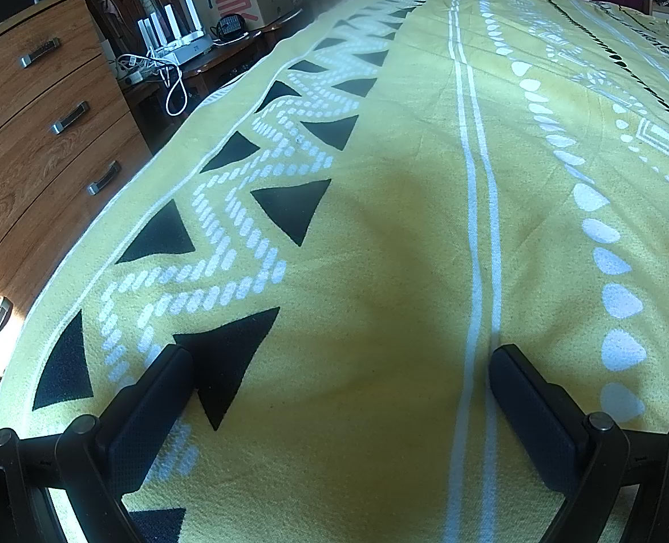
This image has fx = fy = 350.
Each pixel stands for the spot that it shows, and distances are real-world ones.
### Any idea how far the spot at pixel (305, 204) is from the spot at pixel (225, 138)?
7.7 centimetres

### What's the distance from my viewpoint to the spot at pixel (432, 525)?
6.8 centimetres

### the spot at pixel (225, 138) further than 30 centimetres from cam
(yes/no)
no

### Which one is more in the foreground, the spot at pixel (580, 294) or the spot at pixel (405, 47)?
the spot at pixel (580, 294)

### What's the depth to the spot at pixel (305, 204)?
13.4 centimetres

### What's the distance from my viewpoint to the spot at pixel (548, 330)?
10.1 centimetres

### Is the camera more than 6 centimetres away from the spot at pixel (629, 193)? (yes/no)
yes

